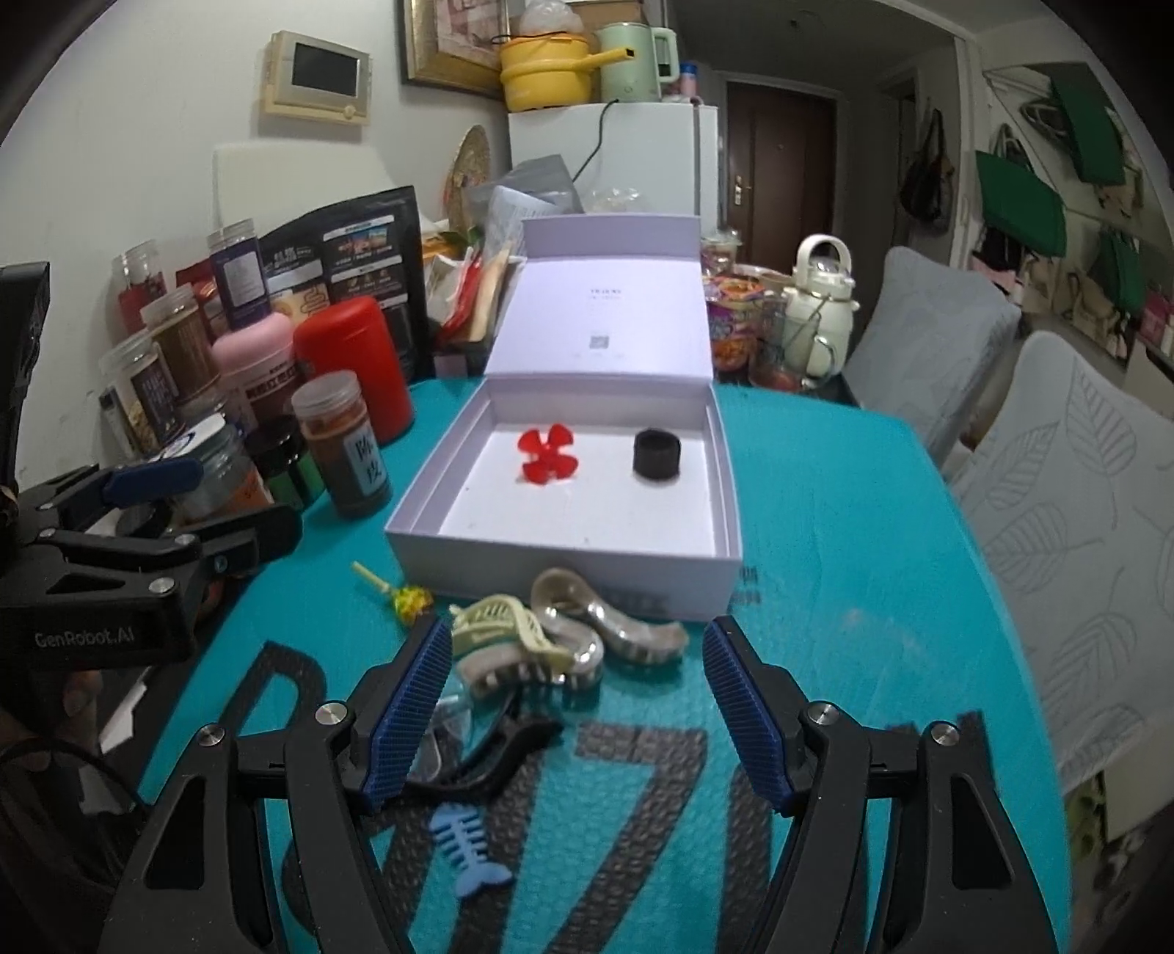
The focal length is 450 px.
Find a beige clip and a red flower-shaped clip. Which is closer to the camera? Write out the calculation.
Beige clip: at (610, 624), depth ≈ 23.8 cm
Red flower-shaped clip: at (547, 456), depth ≈ 37.7 cm
Compare the depths: 23.8 < 37.7
Closer: beige clip
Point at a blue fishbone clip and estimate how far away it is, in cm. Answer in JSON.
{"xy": [463, 848], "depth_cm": 16.4}
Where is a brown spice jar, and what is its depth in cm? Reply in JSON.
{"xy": [345, 445], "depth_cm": 32.0}
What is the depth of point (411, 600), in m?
0.267
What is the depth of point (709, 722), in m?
0.220
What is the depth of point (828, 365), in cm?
48.7
